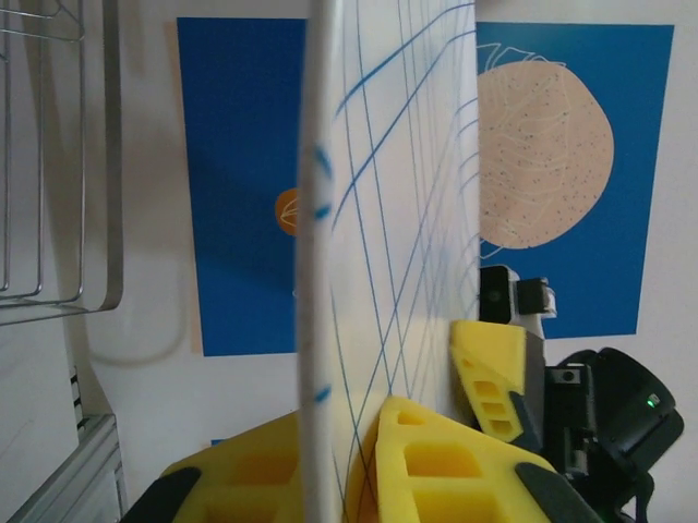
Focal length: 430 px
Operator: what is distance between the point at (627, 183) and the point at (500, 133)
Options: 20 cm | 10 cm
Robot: 20 cm
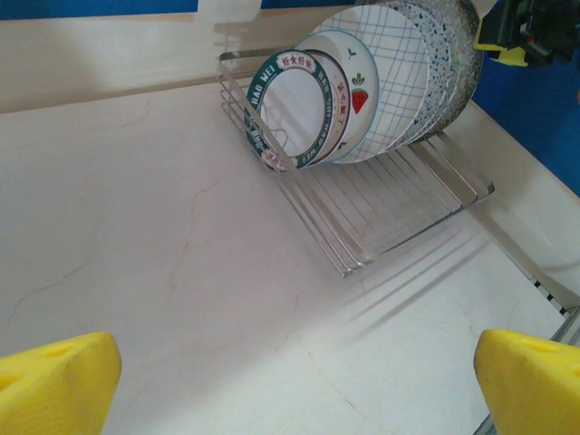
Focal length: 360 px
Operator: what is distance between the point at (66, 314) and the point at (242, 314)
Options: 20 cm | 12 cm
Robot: 20 cm
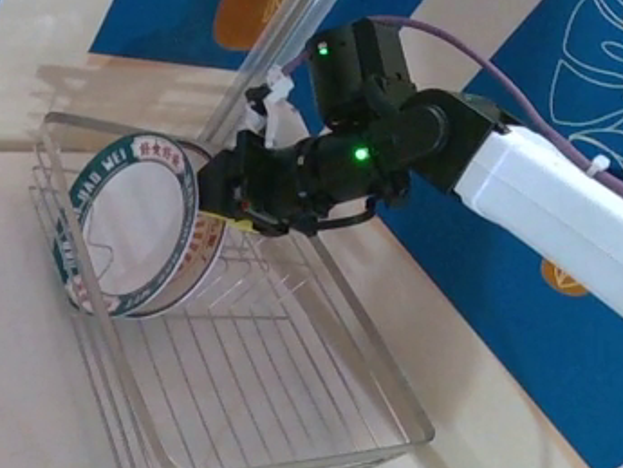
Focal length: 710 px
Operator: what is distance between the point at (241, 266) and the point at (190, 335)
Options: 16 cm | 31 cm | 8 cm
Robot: 16 cm
